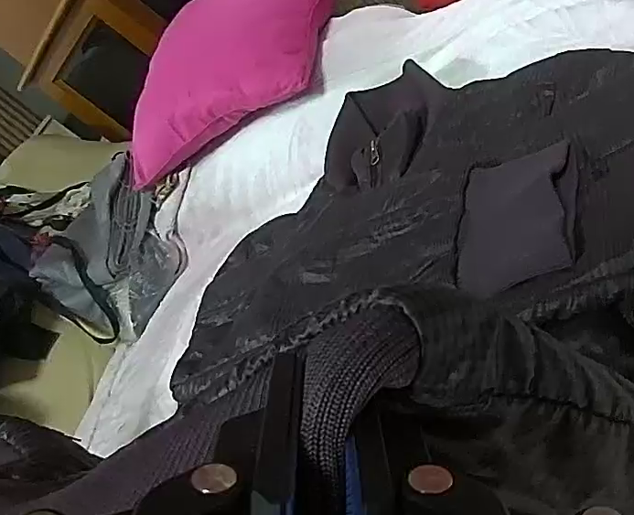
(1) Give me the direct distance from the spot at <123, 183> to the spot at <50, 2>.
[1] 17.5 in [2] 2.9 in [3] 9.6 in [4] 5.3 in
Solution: 1
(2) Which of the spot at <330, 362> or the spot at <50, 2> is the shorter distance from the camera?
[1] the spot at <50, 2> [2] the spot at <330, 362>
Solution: 2
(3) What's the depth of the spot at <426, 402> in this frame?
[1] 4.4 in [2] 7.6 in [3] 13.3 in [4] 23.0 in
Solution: 1
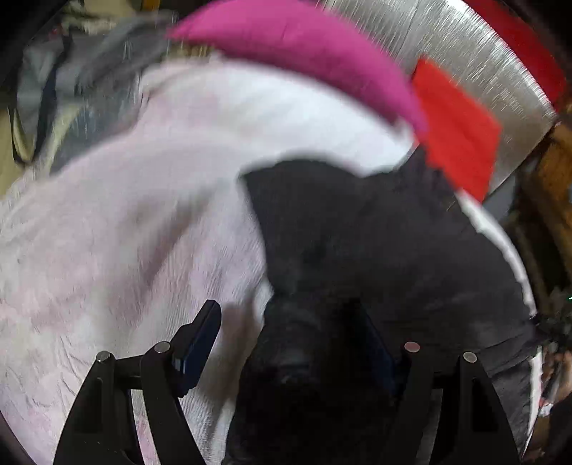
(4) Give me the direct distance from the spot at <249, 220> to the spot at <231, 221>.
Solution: 0.6 in
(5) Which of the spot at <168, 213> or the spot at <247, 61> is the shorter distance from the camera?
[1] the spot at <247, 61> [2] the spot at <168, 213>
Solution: 2
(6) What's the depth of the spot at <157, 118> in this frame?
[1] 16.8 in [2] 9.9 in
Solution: 2
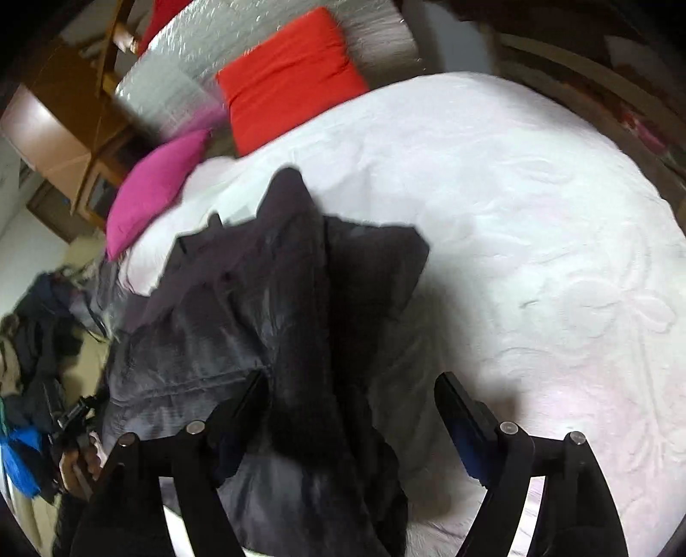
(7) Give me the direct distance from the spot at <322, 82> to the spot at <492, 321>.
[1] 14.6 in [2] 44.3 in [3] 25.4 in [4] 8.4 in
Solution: 3
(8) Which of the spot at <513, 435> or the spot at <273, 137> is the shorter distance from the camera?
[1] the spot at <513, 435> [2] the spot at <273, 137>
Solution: 1
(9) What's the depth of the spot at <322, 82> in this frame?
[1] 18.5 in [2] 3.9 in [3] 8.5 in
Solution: 1
